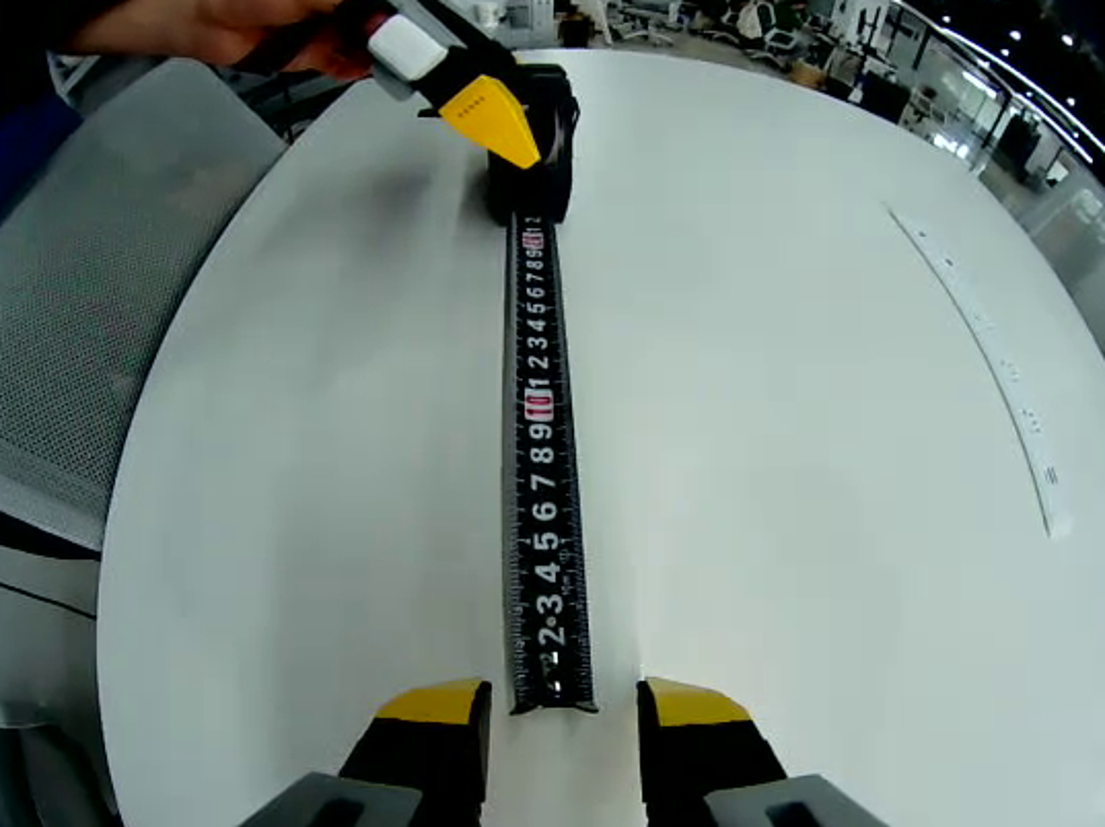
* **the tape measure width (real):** 2.4 cm
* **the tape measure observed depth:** 13.6 cm
